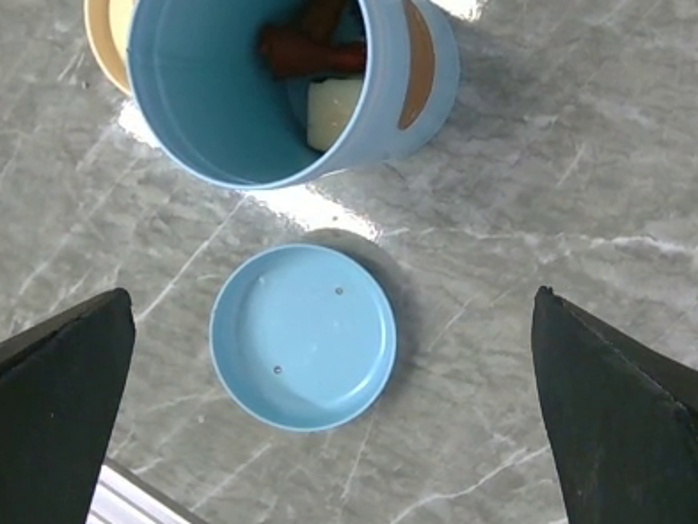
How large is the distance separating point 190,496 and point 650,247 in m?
0.359

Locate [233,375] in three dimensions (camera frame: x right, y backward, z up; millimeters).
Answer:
(-71, -433, -69)

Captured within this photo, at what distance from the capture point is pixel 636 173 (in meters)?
0.367

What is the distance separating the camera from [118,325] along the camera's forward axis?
14.2 cm

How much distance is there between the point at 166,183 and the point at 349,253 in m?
0.136

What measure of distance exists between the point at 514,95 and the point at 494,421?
0.193m

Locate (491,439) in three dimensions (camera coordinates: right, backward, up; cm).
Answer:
(8.6, -42.8, -10.7)

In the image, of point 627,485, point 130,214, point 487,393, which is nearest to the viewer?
point 627,485

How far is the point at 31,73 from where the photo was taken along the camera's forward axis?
48.9cm

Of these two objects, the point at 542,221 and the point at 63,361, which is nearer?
the point at 63,361

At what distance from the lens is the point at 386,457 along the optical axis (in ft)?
1.492

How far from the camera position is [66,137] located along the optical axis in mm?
489

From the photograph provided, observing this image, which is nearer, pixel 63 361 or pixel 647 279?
pixel 63 361

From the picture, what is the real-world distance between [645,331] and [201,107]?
0.263m

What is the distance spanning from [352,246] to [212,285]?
0.106 metres

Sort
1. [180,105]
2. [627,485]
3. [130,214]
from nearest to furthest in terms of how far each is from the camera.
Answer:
[627,485]
[180,105]
[130,214]

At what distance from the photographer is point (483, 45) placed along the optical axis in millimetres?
379

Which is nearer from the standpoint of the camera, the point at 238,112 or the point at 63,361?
the point at 63,361

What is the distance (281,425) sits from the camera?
425mm

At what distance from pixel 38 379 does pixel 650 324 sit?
1.137ft

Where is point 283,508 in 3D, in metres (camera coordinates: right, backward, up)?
(-0.045, -0.491, -0.170)

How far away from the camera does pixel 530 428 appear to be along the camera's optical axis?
0.418 m

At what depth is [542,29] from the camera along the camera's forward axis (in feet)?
1.204
